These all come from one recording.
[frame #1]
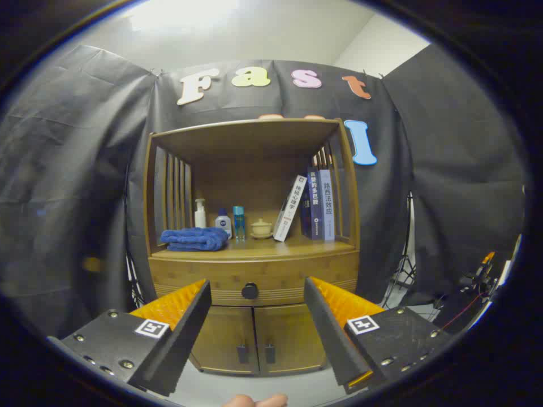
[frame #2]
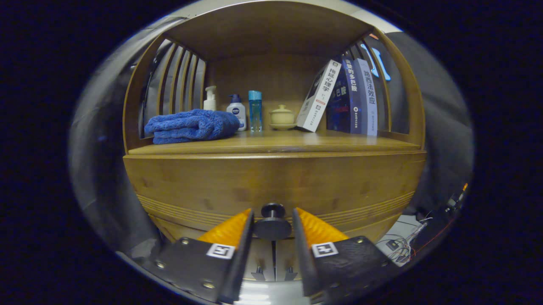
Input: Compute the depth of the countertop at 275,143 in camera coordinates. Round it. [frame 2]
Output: around 6 in
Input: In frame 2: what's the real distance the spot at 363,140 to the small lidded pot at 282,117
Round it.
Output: around 9 in
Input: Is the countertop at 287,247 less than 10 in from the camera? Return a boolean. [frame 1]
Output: false
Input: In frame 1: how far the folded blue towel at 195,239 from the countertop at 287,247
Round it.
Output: around 10 in
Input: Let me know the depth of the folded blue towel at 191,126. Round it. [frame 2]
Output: around 7 in
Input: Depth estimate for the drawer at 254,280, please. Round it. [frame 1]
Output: around 15 in
